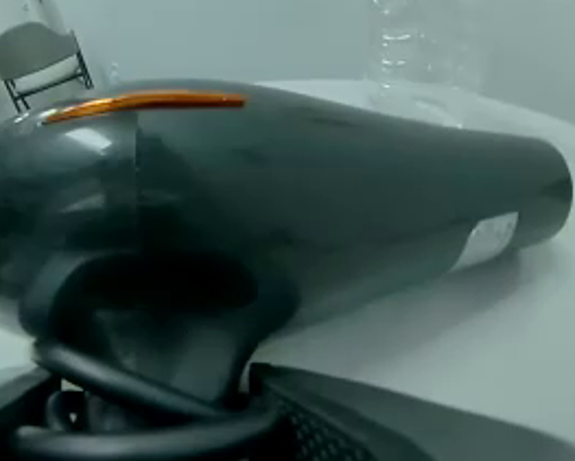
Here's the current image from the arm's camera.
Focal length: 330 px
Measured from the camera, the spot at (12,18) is 272.9 cm away.
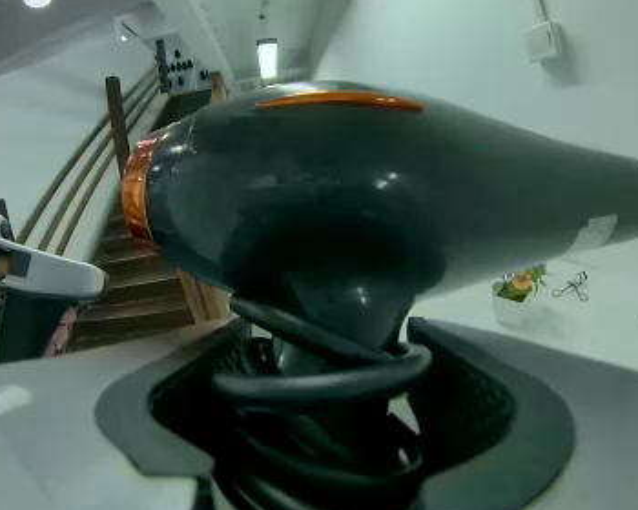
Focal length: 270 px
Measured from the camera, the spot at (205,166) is 7.3 cm away.
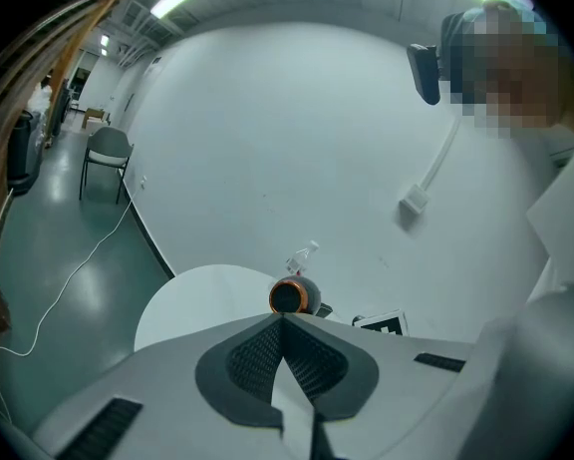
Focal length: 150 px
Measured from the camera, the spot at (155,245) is 106.0 cm away.
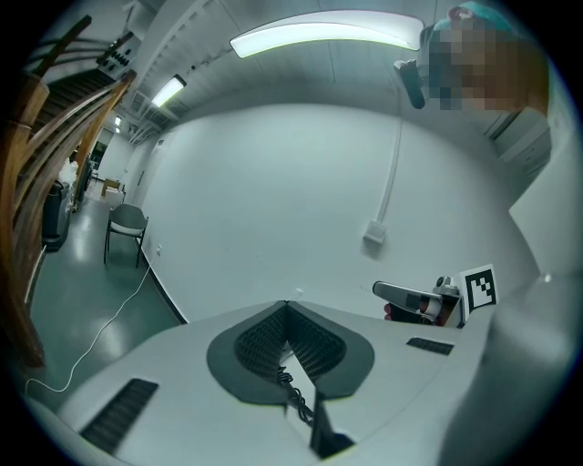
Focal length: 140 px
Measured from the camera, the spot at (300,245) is 72.0 cm away.
